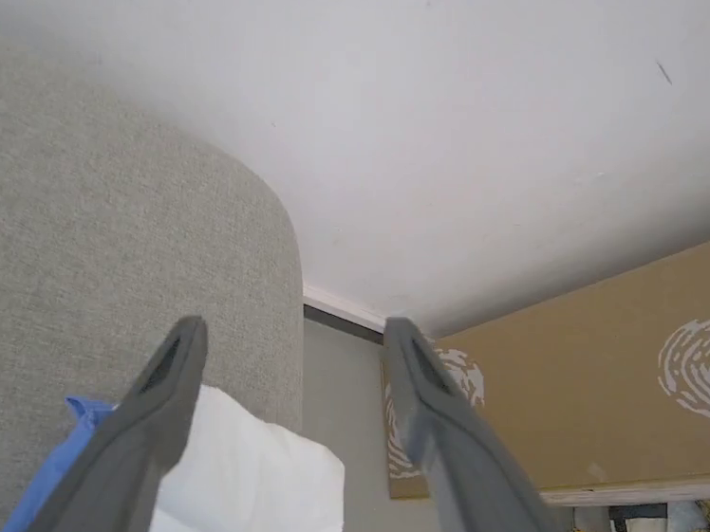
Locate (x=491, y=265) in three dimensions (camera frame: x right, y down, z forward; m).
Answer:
(0.201, 0.000, 0.734)

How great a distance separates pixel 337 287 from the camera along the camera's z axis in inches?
30.00

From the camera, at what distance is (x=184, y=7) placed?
1.207 ft

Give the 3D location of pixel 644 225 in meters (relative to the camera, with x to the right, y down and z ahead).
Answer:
(0.385, -0.054, 0.674)

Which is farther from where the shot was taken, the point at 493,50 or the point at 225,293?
the point at 493,50

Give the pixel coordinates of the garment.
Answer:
[252, 509]

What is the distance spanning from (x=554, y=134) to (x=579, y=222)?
0.183 m

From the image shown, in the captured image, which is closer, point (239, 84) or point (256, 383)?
point (256, 383)

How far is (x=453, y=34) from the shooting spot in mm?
412

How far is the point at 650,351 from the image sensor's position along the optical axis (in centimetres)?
57.5

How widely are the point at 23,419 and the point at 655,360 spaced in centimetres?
61.6

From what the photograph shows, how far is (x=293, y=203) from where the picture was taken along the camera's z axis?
1.911 ft

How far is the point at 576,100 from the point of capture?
48.1 cm

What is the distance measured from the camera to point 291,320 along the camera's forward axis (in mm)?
352

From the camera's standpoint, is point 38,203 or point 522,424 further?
point 522,424

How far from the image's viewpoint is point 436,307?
839 mm

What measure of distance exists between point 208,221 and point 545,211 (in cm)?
46.8

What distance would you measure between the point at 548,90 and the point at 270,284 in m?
0.331
